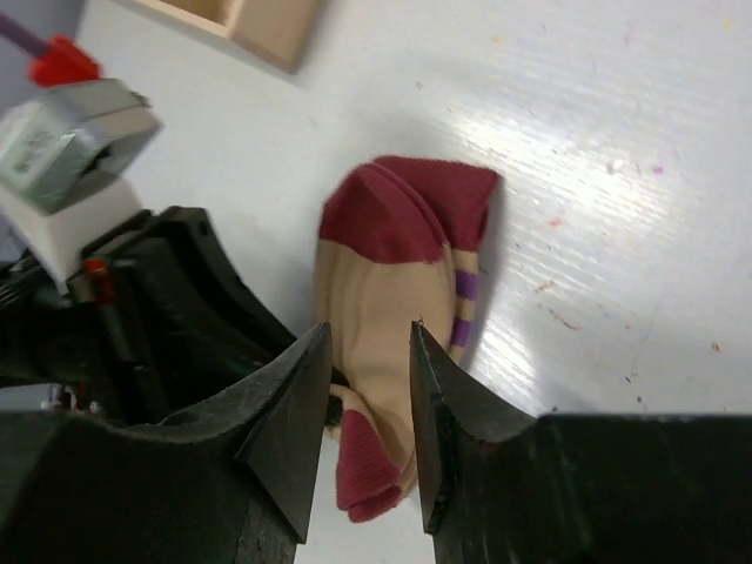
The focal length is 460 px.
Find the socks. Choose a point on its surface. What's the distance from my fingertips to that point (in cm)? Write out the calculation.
Where the fingertips would meet: pixel (369, 336), depth ~ 14.9 cm
Socks: pixel (394, 295), depth ~ 22.0 cm
Forward = object depth - fingertip depth = 22.0 - 14.9 = 7.1 cm
Right of the fingertips ~ 0.9 cm
Down from the fingertips ~ -1.1 cm
Total distance = sqrt(forward**2 + right**2 + down**2) = sqrt(7.1**2 + 0.9**2 + (-1.1)**2) = 7.2 cm
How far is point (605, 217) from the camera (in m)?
0.178
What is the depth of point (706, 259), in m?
0.158
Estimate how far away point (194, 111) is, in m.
0.363
